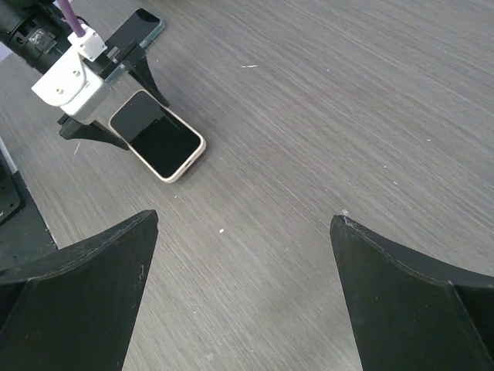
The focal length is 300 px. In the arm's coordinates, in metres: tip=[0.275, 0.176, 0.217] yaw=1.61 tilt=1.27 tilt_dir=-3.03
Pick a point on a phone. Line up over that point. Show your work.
Phone: at (162, 139)
Spot straight below the gripper: (289, 268)
Error right in the image ≈ -0.156 m
Error up in the image ≈ 0.165 m
Image right, in the arm's axes = (cos(yaw), sin(yaw)) = (cos(1.61), sin(1.61)) = (-0.039, 0.999)
Image up, in the arm's axes = (-sin(yaw), cos(yaw)) = (-0.999, -0.039)
Move = error right · image right + error up · image up = -0.156 · (-0.039, 0.999) + 0.165 · (-0.999, -0.039) = (-0.159, -0.162) m
Target = tip + move = (0.275, 0.176) + (-0.159, -0.162) = (0.116, 0.014) m
Length of the move = √((-0.159)² + (-0.162)²) = 0.227 m
Lined up to begin with (within 0.02 m)? 0.227 ≥ 0.02, so no
